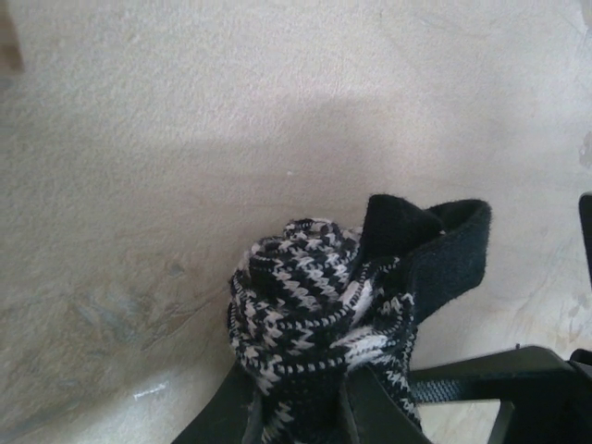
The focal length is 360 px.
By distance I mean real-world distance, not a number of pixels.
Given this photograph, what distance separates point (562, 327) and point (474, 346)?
12.1 centimetres

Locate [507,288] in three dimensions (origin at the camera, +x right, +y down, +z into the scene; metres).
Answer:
(0.120, 0.038, 0.199)

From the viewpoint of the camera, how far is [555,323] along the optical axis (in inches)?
9.77

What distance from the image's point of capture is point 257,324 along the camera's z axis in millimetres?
70

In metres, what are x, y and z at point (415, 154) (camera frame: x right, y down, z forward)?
(0.048, -0.025, 0.139)

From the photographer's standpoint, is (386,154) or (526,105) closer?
(386,154)

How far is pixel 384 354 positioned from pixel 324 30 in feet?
0.30

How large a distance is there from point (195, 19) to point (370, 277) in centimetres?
7.4

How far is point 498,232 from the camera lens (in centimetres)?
18.4

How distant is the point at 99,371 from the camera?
87mm

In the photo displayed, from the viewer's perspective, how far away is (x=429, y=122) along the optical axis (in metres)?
0.14

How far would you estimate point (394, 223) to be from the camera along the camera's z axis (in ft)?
0.27

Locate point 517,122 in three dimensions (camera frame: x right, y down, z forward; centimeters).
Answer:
(11.2, -4.8, 17.7)

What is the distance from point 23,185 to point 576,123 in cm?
27.3

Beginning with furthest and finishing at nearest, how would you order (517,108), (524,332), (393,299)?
(524,332) > (517,108) > (393,299)

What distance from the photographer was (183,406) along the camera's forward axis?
0.333 ft

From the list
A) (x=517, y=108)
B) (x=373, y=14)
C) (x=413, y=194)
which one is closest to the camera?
(x=373, y=14)

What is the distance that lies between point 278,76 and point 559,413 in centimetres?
12.9

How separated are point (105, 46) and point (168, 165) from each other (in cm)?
2.8

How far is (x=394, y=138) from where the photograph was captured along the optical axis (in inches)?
5.15

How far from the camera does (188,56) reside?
0.09m

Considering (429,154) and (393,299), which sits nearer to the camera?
(393,299)

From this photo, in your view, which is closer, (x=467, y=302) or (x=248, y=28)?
(x=248, y=28)
